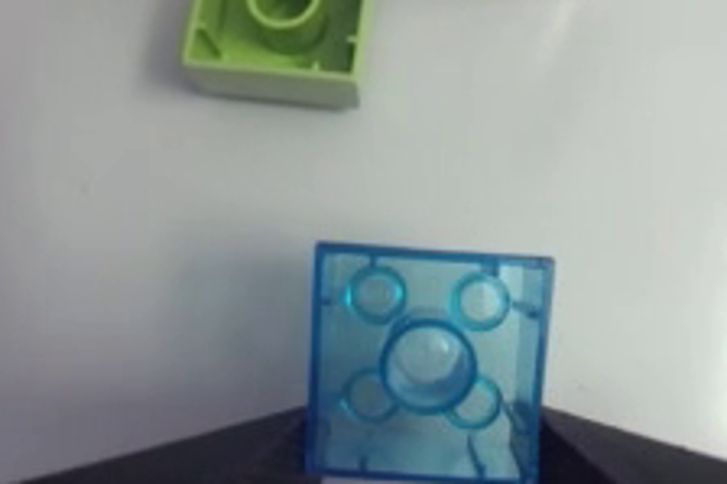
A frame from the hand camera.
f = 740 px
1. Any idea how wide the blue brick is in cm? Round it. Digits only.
3
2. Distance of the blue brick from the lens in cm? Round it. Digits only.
10
